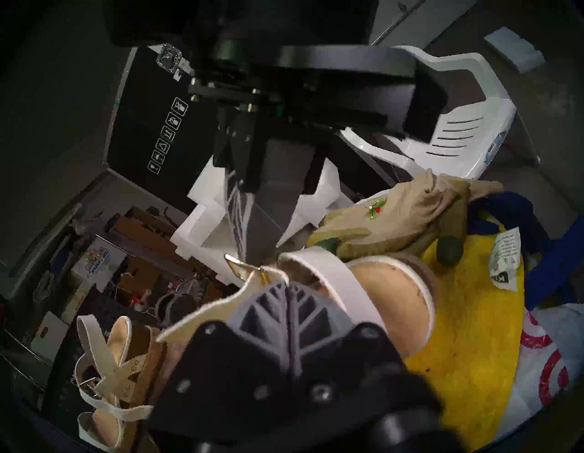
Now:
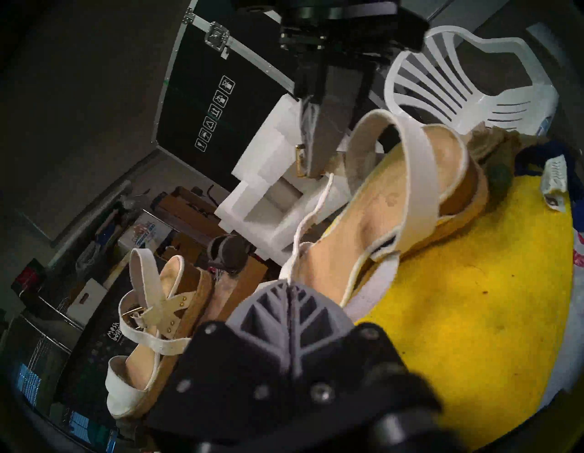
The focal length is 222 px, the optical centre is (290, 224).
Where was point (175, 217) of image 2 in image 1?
[130, 240]
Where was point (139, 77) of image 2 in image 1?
[92, 94]
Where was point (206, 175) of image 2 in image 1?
[160, 197]
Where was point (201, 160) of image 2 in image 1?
[155, 183]
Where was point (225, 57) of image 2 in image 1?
[178, 79]
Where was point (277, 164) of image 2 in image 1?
hidden
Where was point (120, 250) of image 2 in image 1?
[74, 280]
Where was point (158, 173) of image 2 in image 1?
[111, 194]
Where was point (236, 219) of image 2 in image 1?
[193, 245]
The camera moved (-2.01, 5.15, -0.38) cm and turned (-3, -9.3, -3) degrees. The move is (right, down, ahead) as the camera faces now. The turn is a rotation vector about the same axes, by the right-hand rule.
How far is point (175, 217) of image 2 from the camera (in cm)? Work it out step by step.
Same point in image 1: (130, 240)
Lens distortion: too large to triangulate
Estimated depth ≈ 254.7 cm
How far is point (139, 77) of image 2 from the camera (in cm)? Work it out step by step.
Same point in image 1: (92, 94)
Lens distortion: too large to triangulate
Estimated depth ≈ 253.1 cm
